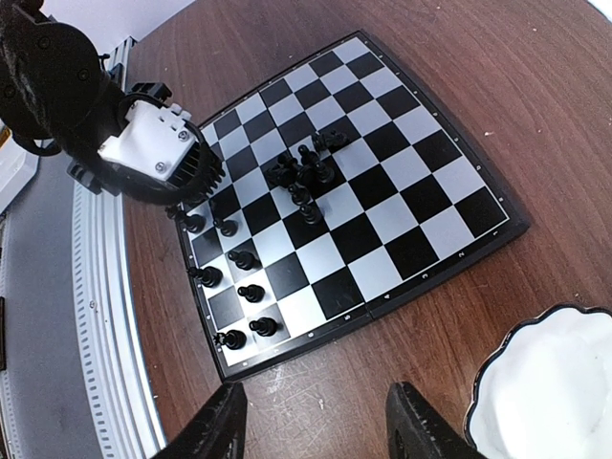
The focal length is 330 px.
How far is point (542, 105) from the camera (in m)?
0.243
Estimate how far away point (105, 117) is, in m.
0.190
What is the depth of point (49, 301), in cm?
39.5
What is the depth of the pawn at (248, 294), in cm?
26.7
